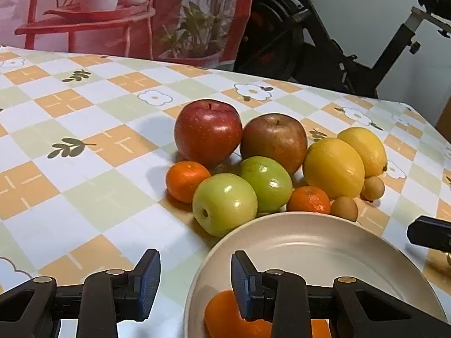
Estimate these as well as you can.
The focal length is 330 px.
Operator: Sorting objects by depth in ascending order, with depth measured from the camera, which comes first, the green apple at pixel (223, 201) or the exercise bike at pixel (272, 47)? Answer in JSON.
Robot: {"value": "the green apple"}
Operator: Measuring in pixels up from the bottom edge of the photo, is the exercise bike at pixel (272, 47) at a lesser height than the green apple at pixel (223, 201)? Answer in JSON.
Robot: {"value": "no"}
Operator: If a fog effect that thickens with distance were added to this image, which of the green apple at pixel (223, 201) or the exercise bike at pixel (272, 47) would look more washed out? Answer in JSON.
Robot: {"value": "the exercise bike"}
